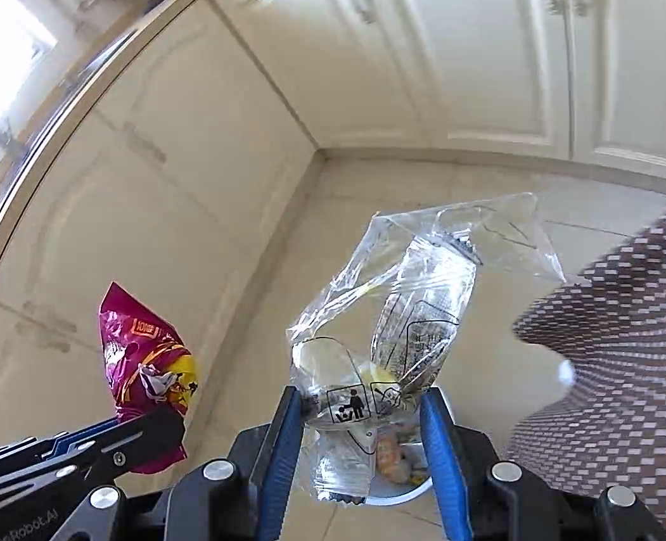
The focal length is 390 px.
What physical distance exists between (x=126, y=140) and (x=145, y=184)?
0.380ft

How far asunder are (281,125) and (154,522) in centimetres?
120.8

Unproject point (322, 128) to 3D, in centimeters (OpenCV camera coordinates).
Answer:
(-3.8, -46.3, 121.3)

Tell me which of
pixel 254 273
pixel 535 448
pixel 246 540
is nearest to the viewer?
pixel 246 540

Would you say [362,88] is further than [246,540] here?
Yes

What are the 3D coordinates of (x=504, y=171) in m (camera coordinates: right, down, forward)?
(0.494, -0.298, 1.041)

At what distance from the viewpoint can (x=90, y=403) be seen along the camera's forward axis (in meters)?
0.74

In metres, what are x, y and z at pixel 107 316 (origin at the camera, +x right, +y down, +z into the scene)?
(-0.105, 0.019, 0.158)

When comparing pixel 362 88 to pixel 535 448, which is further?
pixel 362 88

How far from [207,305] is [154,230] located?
27.1 centimetres

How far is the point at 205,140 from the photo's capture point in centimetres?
93.0

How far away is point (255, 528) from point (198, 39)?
1049 millimetres

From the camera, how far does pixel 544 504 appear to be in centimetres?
5.7

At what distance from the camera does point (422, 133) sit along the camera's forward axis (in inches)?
41.74

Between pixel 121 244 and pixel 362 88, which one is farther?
pixel 362 88

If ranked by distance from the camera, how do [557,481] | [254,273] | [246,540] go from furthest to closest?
[254,273] > [557,481] > [246,540]

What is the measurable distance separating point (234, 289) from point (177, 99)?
1.821 feet

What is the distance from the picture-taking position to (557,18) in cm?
54.3

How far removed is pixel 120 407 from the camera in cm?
14.1

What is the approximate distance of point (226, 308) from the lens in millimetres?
1089

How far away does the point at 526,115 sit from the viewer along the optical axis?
821 mm

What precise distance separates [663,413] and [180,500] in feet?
0.77

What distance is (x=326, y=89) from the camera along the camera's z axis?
3.399 ft
